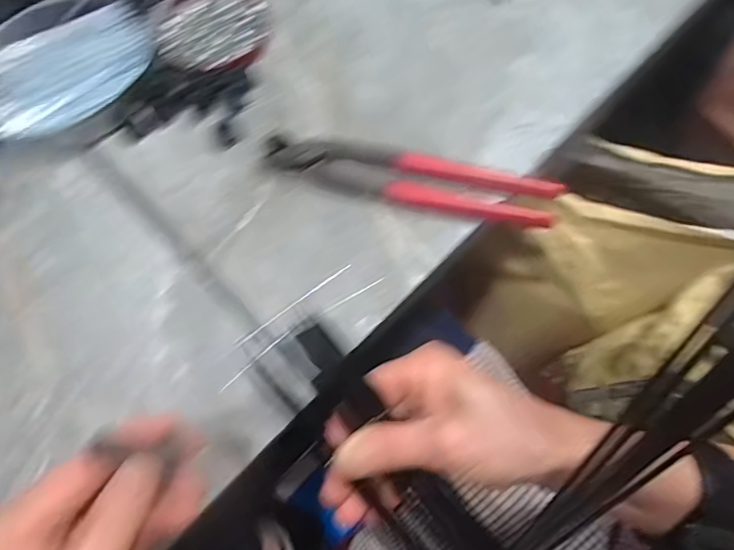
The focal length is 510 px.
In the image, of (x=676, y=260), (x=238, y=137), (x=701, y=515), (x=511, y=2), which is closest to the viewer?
(x=701, y=515)

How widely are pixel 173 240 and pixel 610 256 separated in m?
0.441

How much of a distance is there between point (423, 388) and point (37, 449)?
227 mm

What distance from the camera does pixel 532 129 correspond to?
38.1cm

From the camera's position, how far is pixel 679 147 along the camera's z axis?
640mm

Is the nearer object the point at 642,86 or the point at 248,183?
the point at 248,183

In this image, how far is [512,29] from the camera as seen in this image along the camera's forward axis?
40.7cm

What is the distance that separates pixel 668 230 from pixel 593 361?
14.8 centimetres

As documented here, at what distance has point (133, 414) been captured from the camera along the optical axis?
29.7cm

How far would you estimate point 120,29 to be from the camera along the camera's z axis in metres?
0.378

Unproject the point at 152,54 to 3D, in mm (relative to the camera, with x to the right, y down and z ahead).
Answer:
(-160, -164, 374)

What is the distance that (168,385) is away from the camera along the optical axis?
0.994 ft

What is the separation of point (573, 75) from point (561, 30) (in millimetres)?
43

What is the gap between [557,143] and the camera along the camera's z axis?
1.211 ft

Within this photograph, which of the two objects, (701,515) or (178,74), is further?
(178,74)

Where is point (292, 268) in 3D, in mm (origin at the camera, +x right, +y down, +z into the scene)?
(-49, -4, 334)

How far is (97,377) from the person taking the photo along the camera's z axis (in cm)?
30.6

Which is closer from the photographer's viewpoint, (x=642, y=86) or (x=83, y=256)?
(x=83, y=256)

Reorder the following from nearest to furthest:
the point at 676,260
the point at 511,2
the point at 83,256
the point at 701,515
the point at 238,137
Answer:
the point at 701,515 < the point at 83,256 < the point at 238,137 < the point at 511,2 < the point at 676,260

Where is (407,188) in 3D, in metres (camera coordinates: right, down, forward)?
(0.027, -0.059, 0.345)

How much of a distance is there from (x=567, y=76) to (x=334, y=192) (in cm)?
19.9

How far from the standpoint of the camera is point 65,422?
0.296 metres

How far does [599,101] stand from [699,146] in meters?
0.331
